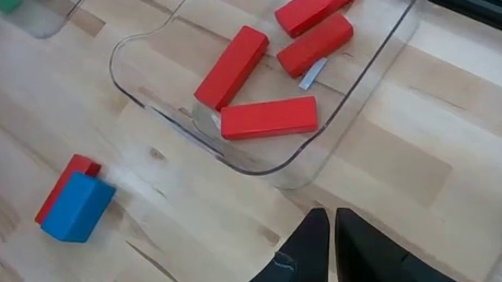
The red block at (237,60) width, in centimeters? 3.4
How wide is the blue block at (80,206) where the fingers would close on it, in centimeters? 3.9
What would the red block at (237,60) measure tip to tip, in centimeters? 8.9
